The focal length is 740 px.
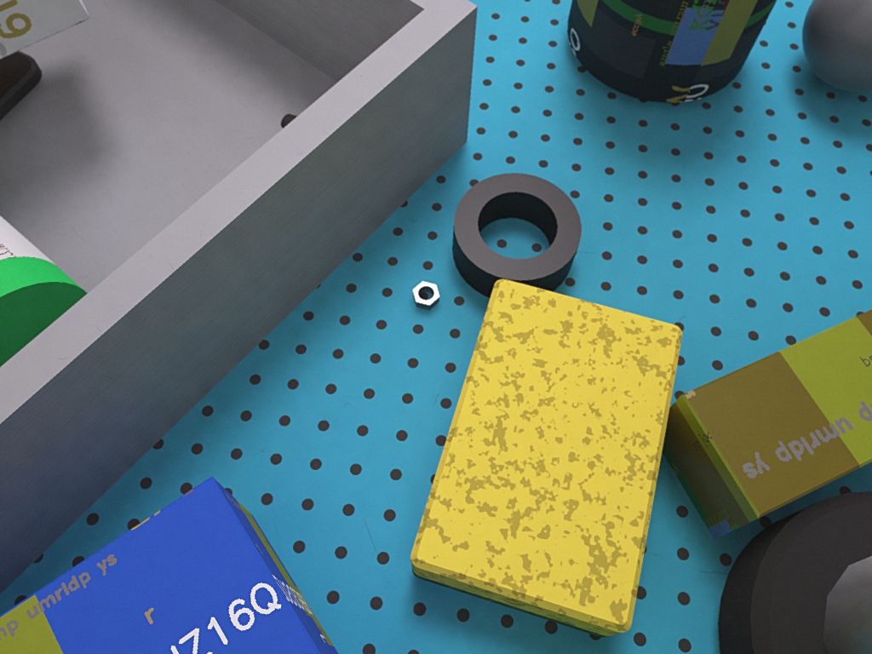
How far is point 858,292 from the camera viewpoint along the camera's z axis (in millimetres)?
305

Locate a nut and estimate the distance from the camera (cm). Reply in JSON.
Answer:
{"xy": [426, 289], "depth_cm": 30.0}

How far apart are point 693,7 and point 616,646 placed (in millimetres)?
242

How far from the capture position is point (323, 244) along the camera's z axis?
0.284 meters

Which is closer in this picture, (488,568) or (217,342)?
(488,568)

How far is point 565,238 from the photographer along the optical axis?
292 mm

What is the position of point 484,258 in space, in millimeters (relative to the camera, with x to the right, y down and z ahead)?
(19, -27, 287)

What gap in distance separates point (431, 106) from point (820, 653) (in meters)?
0.225

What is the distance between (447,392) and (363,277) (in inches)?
2.41

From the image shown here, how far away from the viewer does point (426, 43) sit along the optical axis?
0.260 m

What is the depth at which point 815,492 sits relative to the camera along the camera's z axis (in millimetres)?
268

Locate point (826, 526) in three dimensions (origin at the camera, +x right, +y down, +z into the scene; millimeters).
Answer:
(121, 62, 228)

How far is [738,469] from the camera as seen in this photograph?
231 millimetres

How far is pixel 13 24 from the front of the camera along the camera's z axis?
274mm

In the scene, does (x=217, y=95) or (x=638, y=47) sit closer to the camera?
(x=638, y=47)

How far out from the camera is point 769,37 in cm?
36.7

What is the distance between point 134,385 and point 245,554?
7.3cm

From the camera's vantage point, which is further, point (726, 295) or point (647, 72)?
point (647, 72)
